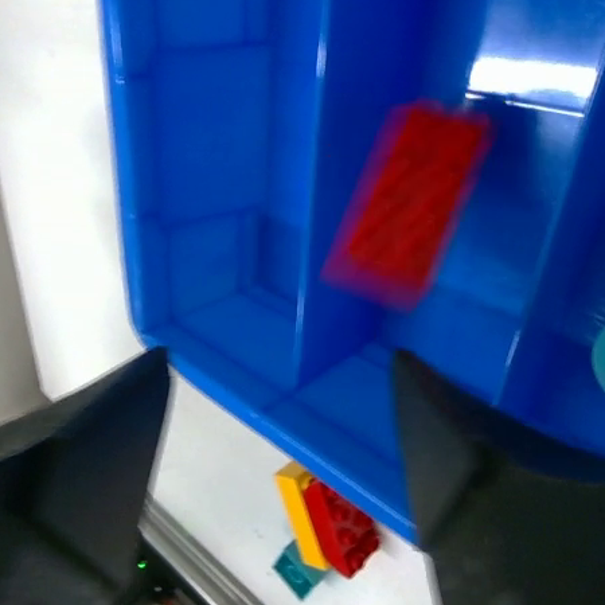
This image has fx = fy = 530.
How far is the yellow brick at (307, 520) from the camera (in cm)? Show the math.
Physical span ≈ 6.6 cm
Edges: (289, 464), (323, 569)
Span in pixels = √((323 − 289)² + (569 − 464)²) = 110 px
Distance from the camera = focal length × physical span ÷ span in pixels = 530 × 6.6 ÷ 110 = 31.8 cm
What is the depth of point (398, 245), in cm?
17.6
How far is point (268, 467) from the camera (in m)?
0.377
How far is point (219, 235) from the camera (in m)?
0.273
